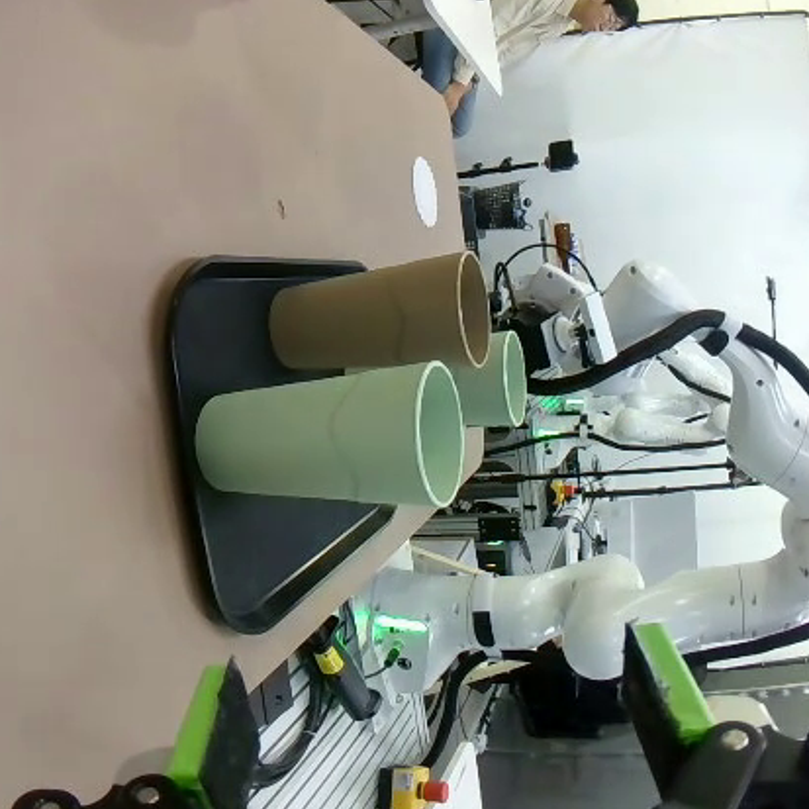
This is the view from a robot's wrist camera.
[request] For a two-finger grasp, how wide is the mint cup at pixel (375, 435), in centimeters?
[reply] 7.1 cm
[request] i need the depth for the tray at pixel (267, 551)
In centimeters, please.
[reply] 52.3 cm
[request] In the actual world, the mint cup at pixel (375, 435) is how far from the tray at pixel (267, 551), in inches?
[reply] 7.7 in
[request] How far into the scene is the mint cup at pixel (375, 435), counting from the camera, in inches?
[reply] 15.1 in
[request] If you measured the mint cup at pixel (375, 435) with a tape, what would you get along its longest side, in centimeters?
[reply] 17.2 cm
